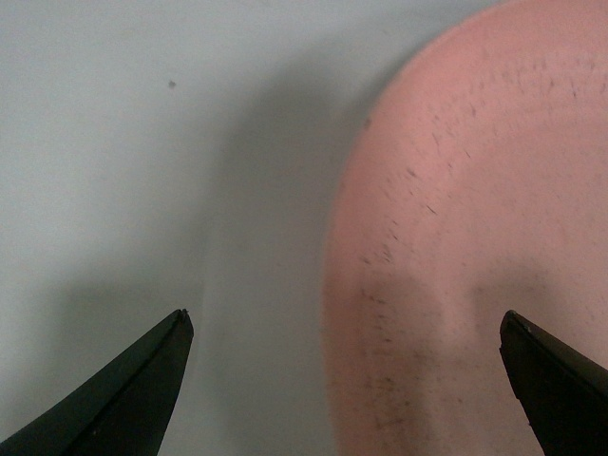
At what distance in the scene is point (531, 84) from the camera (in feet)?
0.45

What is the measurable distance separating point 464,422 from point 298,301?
0.06 metres

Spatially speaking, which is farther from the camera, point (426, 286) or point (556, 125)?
point (556, 125)

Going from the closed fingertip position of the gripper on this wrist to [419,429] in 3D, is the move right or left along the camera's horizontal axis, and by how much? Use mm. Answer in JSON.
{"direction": "right", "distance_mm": 23}

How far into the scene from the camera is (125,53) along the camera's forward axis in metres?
0.14

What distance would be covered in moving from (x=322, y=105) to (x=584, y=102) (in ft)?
0.34

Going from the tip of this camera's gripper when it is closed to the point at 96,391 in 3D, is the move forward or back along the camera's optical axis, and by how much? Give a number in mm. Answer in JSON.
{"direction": "back", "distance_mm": 32}

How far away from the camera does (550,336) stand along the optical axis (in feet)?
0.29

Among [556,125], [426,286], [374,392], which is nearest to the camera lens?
[374,392]

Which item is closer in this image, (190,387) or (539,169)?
(190,387)

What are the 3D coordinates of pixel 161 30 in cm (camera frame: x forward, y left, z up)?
(14.5, 5.5, 7.8)

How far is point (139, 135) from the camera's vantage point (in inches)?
5.16

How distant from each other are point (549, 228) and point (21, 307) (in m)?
0.17

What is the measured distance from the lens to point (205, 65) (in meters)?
0.14

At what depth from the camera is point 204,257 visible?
0.394 feet

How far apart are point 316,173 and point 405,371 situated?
70 millimetres

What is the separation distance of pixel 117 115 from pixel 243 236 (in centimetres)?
6.3

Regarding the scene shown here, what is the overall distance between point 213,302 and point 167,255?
2.1 cm

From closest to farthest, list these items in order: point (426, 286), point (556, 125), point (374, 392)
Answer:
point (374, 392) < point (426, 286) < point (556, 125)

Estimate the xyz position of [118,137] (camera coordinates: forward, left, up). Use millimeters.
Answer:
(130, 64, 33)

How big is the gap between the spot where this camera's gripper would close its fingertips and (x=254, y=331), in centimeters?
2.9

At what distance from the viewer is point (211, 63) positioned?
143mm

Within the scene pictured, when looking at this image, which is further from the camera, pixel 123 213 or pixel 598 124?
pixel 598 124

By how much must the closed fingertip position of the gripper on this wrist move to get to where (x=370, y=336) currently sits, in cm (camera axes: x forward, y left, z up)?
(0.4, -1.0, -0.7)

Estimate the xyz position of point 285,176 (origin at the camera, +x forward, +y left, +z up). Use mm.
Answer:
(131, 6, 20)

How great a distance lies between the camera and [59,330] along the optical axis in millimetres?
110

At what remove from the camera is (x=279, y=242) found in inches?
4.88
